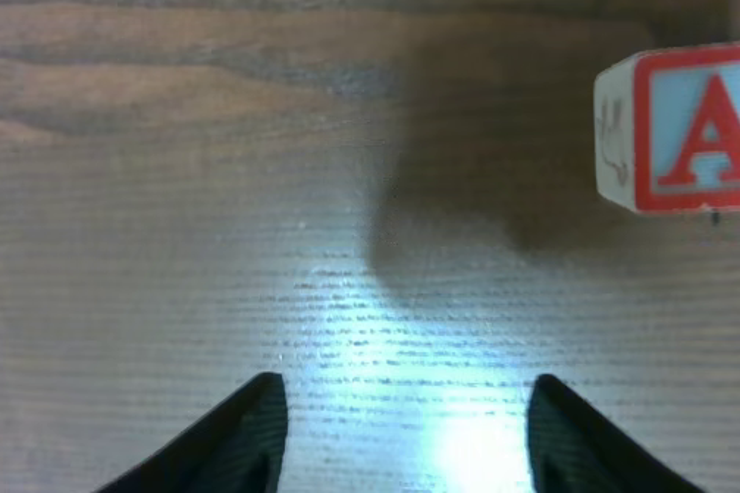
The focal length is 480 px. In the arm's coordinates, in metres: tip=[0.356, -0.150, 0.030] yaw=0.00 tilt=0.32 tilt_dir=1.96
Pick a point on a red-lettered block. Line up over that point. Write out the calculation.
Red-lettered block: at (701, 106)
Where the gripper would land: (417, 327)
Gap right in the picture ≈ 0.054 m
Gap up in the picture ≈ 0.058 m
Picture right, in the arm's axes = (cos(yaw), sin(yaw)) = (cos(0.00), sin(0.00)) = (1.000, 0.000)
Picture up, in the arm's axes = (-sin(yaw), cos(yaw)) = (0.000, 1.000)
Move = gap right · picture right + gap up · picture up = 0.054 · (1.000, 0.000) + 0.058 · (0.000, 1.000) = (0.054, 0.058) m
Target = tip + move = (0.356, -0.150) + (0.054, 0.058) = (0.410, -0.092) m
Length of the move = √(0.054² + 0.058²) = 0.079 m
Lined up before moving (within 0.02 m)? 0.079 ≥ 0.02, so no
